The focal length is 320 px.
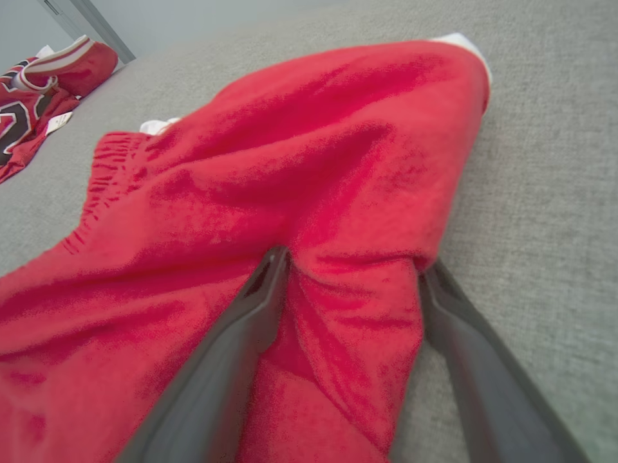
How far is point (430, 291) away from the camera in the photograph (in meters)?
0.080

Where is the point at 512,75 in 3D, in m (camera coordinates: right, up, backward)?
(0.081, 0.063, -0.119)

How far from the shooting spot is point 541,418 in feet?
0.171

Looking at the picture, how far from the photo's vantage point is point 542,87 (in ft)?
0.356

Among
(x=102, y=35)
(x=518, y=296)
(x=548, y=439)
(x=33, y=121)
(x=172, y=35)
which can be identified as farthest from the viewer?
(x=102, y=35)

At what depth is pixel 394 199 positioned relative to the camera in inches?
3.21

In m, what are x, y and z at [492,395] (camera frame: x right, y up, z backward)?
(0.036, -0.032, -0.058)

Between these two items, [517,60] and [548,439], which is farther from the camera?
[517,60]

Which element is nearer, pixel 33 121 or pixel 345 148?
pixel 345 148

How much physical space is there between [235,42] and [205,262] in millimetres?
257

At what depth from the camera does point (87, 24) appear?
854 mm

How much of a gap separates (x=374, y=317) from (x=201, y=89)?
227 millimetres

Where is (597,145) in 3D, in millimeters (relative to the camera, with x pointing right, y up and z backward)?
(88, 26, -87)

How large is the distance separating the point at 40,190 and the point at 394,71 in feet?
0.970

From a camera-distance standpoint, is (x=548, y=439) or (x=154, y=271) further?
(x=154, y=271)

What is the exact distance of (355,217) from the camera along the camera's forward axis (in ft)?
0.280

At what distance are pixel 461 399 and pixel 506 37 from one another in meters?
0.154

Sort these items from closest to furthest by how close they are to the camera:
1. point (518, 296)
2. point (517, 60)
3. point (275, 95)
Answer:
1. point (518, 296)
2. point (275, 95)
3. point (517, 60)

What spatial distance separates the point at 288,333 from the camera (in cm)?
9.4

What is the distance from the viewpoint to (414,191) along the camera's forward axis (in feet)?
0.264

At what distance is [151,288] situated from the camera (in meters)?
0.104

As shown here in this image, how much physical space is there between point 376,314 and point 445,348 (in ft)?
0.061

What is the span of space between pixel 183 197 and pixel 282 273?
0.038 m
